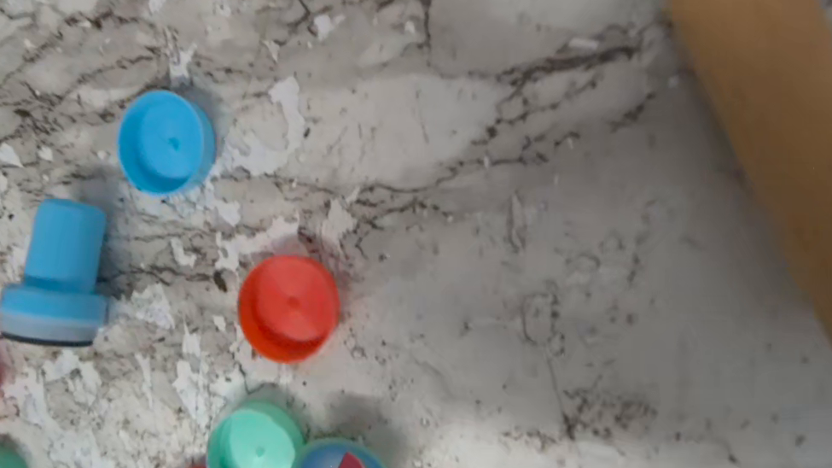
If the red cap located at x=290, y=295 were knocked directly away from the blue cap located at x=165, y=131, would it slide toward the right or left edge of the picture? right
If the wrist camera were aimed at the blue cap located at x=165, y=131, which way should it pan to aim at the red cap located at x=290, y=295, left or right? right
